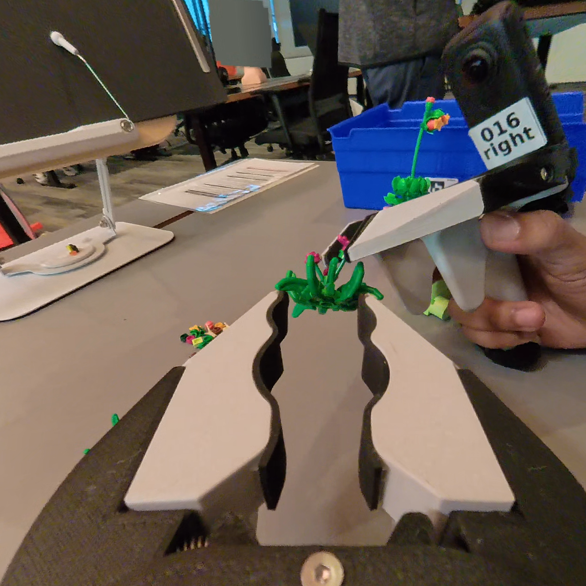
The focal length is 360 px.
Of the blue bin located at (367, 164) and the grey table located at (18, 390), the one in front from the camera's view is the grey table.
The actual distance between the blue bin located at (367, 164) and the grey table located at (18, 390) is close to 16.8 in.
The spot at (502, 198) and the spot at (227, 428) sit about 6.1 in from each other.
